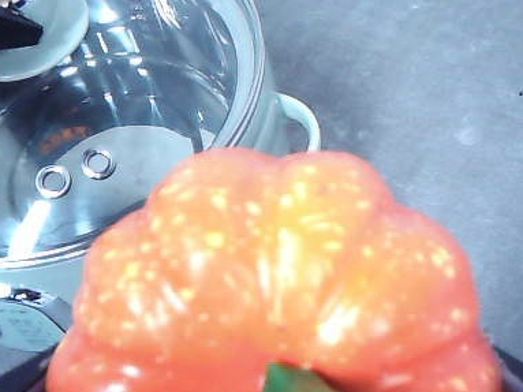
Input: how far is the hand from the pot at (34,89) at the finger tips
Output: It measures 0.372 m.
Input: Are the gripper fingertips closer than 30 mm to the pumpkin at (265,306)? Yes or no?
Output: no
